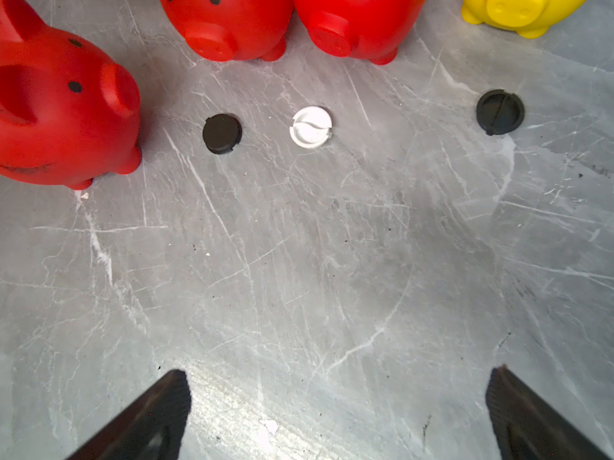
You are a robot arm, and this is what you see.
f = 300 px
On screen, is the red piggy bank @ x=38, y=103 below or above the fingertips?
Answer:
above
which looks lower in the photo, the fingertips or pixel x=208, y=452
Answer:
pixel x=208, y=452
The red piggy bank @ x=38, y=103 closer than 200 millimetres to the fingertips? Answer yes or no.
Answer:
no
